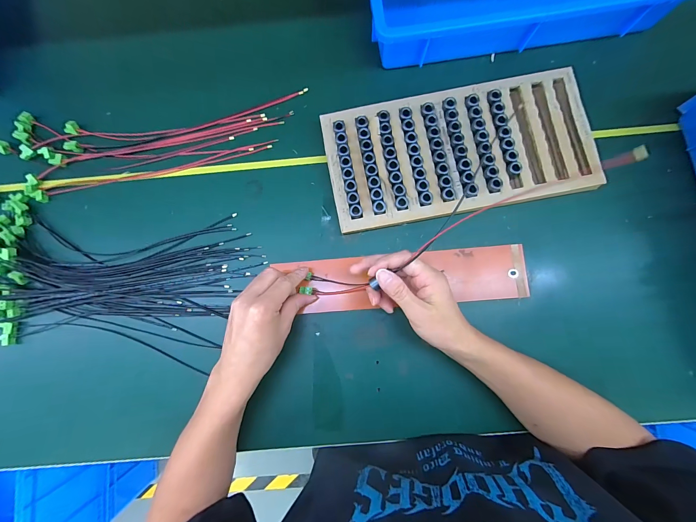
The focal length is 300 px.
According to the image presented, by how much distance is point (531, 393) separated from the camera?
1.089 feet

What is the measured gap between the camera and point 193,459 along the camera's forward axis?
0.327m

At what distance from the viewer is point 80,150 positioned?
445 millimetres

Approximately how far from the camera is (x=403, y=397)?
0.396m

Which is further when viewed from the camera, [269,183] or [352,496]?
[269,183]

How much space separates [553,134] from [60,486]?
1216 millimetres

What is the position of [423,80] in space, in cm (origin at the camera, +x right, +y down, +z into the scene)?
(11.0, -26.1, 43.5)

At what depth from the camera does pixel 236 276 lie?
42.4 centimetres

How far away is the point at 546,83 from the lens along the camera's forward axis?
408 mm

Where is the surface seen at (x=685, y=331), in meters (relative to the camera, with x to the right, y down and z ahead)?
(0.434, 0.090, 0.386)

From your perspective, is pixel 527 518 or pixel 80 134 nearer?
pixel 527 518

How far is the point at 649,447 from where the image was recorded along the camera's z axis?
29.7cm

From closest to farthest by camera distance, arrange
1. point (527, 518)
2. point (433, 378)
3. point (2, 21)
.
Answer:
1. point (527, 518)
2. point (433, 378)
3. point (2, 21)

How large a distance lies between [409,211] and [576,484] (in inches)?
12.71

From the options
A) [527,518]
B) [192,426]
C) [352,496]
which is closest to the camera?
[527,518]

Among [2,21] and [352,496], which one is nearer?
[352,496]

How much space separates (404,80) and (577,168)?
26.7 centimetres

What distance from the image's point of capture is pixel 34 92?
1.542 ft

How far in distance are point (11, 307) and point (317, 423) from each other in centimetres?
44.5

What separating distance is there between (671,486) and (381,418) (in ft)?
0.895

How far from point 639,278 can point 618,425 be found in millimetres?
206

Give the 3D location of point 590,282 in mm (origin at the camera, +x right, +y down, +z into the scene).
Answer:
(326, 29, 402)

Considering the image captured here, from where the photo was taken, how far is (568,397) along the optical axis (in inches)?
12.72
